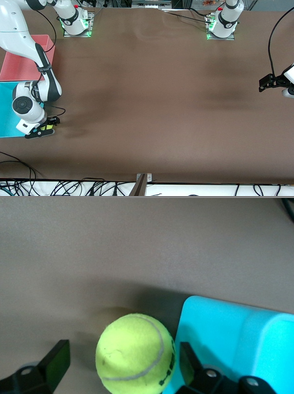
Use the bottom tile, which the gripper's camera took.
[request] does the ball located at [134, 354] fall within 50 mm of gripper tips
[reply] yep
